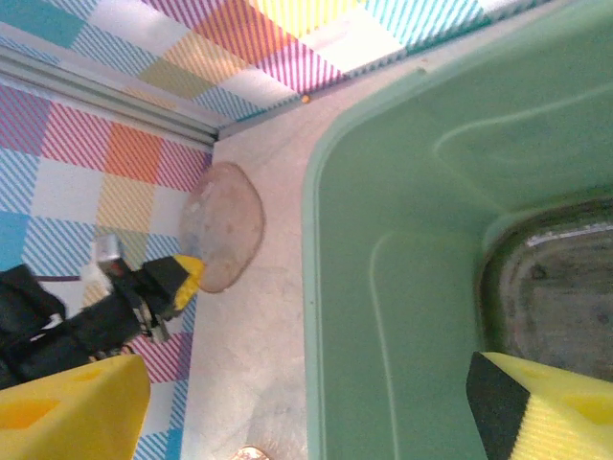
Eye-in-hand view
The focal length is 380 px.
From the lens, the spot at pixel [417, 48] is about 0.412 meters away.
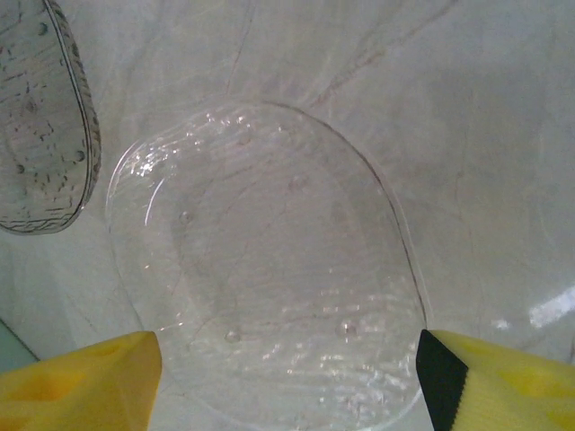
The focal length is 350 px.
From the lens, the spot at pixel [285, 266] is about 0.157 meters away.
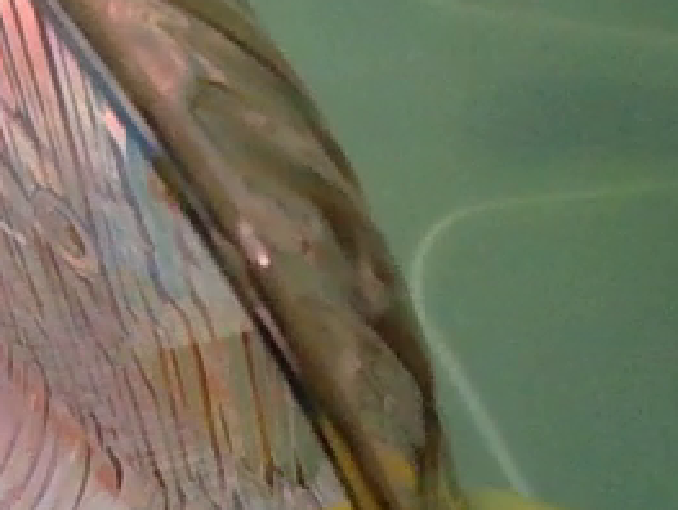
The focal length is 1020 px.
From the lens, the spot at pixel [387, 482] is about 0.068 meters away.
